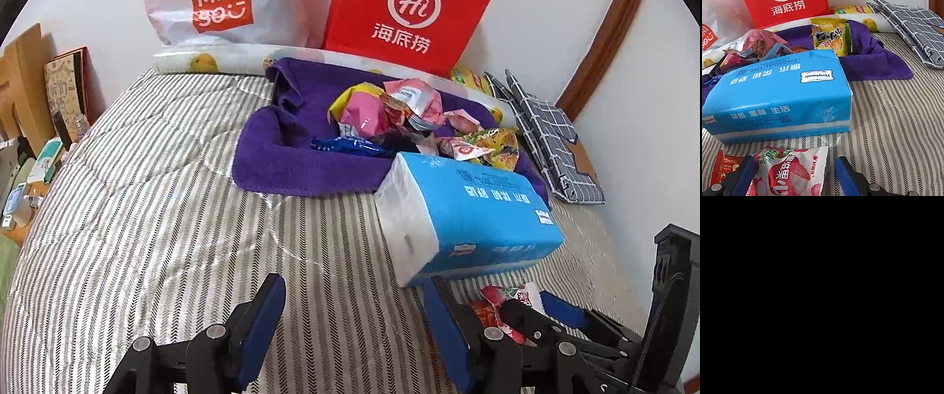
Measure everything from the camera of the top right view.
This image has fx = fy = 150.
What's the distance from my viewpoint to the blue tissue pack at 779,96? ~4.4 in
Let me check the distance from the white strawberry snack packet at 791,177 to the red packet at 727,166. ~2.4 in
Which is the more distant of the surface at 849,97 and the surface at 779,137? The surface at 779,137
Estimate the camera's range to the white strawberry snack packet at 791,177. ~3.7 in
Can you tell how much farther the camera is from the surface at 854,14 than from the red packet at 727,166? ~9.9 in
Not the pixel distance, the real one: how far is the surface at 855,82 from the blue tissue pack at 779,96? ~5.1 in
